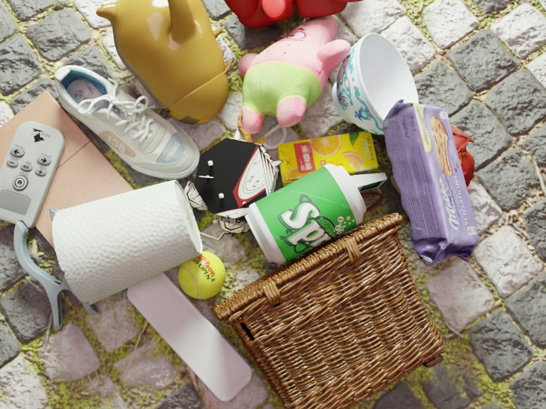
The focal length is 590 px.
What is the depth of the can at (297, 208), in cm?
76.5
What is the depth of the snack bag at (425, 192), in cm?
73.5
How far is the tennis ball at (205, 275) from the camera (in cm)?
81.1
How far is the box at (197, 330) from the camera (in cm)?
81.6
